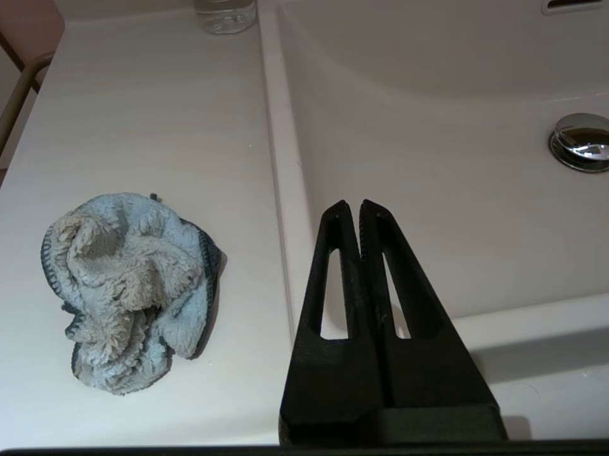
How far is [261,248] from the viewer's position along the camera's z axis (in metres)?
0.285

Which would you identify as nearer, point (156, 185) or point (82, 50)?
point (156, 185)

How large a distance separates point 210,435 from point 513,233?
24.5 centimetres

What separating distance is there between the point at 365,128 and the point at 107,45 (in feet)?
1.120

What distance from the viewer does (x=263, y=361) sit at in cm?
23.3

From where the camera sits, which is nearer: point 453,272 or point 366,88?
point 453,272

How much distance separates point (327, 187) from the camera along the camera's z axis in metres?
0.305

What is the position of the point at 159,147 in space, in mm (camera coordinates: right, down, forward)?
(-128, -72, 370)

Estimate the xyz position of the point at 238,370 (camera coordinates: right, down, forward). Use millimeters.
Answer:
(-37, 81, 231)

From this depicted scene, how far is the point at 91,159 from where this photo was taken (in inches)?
14.48

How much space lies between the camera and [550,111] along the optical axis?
1.274 ft

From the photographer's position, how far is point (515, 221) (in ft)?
1.009

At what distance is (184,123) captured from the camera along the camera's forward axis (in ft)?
1.277

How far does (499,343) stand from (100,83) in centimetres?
45.9

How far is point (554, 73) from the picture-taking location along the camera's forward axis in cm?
41.0

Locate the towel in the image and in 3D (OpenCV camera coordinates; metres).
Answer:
(125, 288), at (-0.093, 0.032, 0.218)

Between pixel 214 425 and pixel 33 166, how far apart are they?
289 mm

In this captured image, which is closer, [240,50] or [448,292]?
[448,292]
